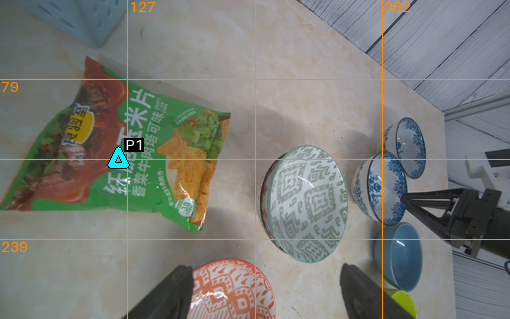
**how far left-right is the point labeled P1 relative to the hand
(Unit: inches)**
left 4.6

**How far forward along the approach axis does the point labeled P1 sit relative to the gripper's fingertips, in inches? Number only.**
2.9

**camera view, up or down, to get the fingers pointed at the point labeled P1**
up

